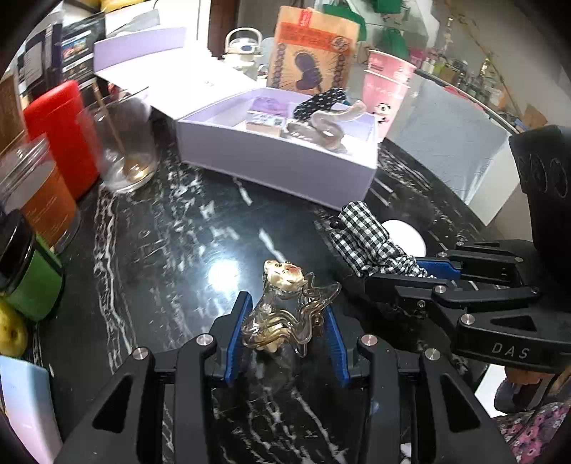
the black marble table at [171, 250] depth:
6.5 inches
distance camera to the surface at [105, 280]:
5.3 inches
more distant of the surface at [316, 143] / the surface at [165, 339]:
The surface at [316, 143]
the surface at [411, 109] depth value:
27.1 inches
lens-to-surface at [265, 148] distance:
7.8 inches
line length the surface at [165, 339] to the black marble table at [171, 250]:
2.9 inches
